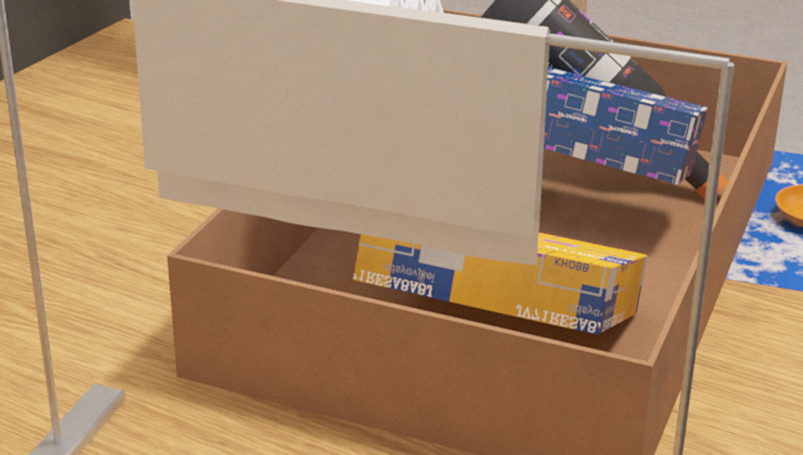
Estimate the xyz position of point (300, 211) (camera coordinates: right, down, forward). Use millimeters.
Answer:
(-67, -10, 968)

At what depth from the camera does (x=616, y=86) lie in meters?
1.43

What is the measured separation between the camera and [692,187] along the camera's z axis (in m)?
1.54

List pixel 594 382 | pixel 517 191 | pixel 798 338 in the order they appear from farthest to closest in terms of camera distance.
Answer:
pixel 798 338 → pixel 594 382 → pixel 517 191

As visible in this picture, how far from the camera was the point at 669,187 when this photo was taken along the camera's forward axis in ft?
5.04

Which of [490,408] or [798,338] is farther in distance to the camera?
[798,338]

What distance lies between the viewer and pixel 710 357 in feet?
4.17

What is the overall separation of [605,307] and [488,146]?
1.080 feet

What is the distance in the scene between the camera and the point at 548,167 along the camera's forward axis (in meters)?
1.57

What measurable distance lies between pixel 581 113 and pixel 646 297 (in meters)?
0.18

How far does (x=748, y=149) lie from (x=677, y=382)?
27.1cm

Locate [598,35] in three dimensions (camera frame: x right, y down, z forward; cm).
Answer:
(20.0, -19.4, 147.7)

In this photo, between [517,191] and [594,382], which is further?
[594,382]

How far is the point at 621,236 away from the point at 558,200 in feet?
0.30

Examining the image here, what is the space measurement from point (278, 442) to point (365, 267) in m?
0.17

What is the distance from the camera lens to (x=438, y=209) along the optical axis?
91.2 cm

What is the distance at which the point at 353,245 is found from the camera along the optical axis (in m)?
1.43

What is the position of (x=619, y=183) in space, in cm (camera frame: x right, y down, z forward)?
(23.1, -4.7, 154.4)

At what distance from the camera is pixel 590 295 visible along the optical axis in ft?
3.81

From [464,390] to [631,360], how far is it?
0.459 ft

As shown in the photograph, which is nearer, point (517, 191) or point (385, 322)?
point (517, 191)

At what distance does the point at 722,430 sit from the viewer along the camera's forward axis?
118.2 cm

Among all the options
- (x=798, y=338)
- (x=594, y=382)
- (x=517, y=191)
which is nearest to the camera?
(x=517, y=191)
